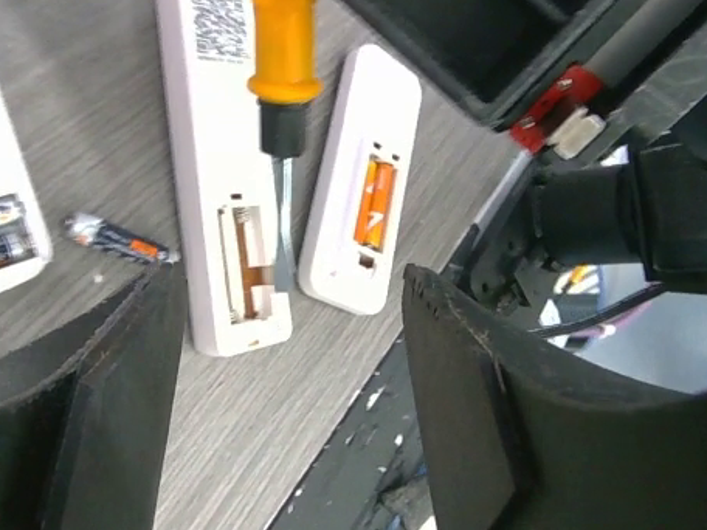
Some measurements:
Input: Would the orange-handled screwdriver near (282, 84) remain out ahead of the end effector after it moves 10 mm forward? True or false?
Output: true
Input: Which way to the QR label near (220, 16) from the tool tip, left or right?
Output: left
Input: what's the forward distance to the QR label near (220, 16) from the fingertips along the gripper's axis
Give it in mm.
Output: 132
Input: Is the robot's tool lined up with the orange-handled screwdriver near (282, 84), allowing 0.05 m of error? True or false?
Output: true
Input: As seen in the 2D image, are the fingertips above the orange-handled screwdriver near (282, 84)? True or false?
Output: false
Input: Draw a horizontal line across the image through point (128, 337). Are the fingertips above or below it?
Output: above
